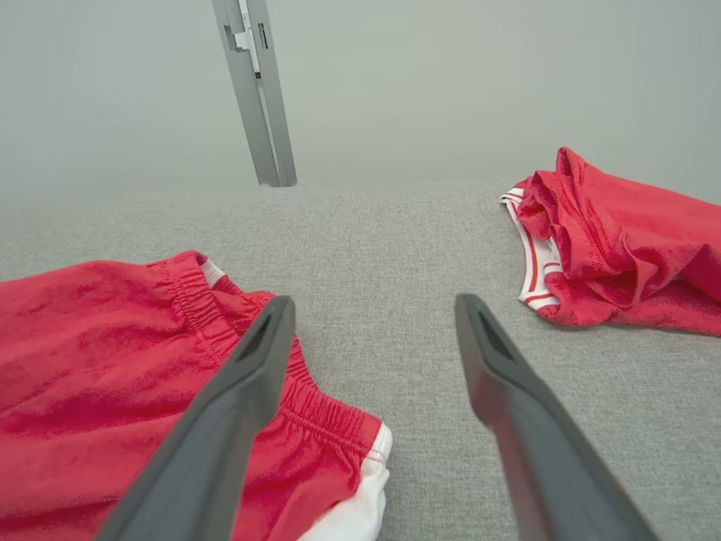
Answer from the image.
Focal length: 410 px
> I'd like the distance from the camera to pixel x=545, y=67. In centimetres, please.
61.4cm.
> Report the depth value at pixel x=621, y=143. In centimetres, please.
67.2cm.
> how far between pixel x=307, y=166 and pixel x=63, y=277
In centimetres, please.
58.5cm.
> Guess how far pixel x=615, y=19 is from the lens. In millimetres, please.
569mm.
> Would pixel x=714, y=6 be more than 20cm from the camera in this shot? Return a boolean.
True
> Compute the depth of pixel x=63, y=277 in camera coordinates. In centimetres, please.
19.9cm.
